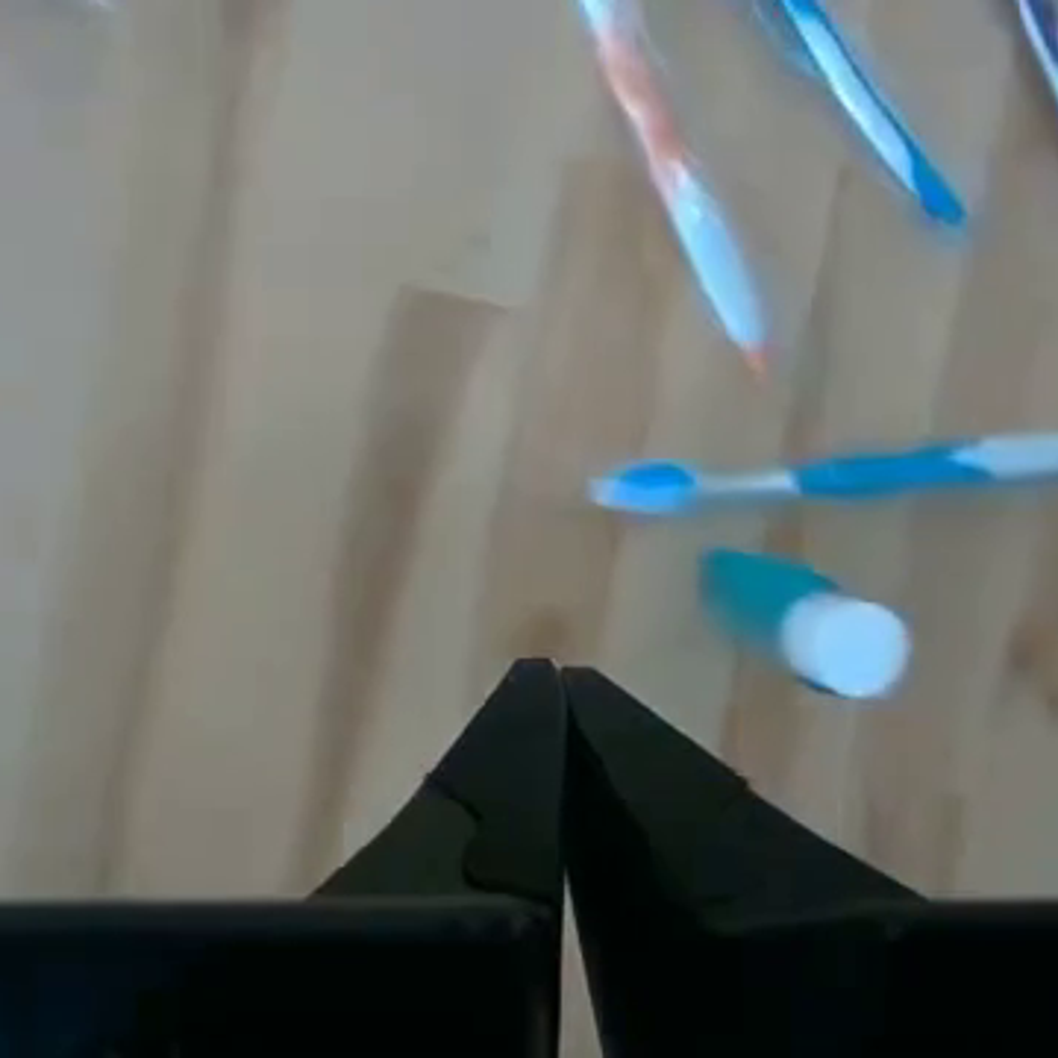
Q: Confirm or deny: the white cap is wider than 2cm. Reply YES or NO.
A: YES
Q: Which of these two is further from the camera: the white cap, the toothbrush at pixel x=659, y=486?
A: the toothbrush
